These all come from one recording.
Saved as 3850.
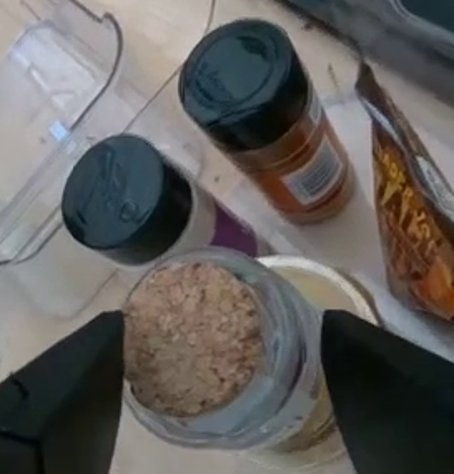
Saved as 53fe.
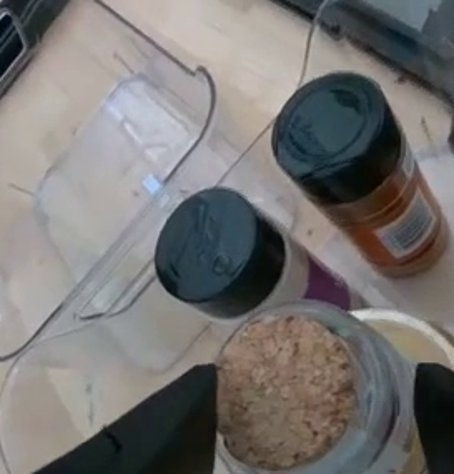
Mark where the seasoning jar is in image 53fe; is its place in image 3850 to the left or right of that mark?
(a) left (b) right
a
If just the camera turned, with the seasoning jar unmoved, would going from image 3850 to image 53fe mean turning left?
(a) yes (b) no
a
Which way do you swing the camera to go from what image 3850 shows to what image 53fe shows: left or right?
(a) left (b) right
a
